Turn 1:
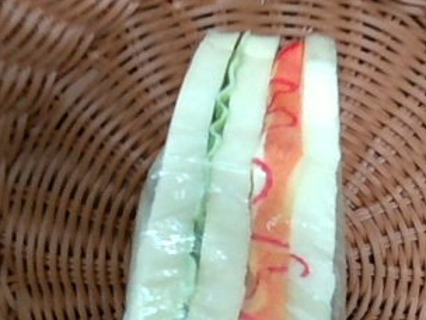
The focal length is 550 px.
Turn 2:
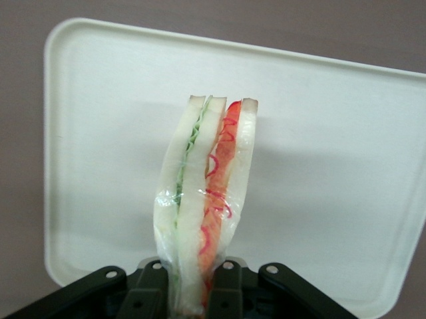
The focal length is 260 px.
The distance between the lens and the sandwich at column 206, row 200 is 122mm.
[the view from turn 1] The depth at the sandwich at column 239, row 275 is 132mm.
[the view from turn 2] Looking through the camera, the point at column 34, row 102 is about 237mm away.
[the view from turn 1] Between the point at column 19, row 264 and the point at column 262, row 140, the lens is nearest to the point at column 262, row 140.
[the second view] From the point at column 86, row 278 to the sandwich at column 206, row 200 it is 60mm.
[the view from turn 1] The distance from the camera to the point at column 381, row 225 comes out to 214mm.
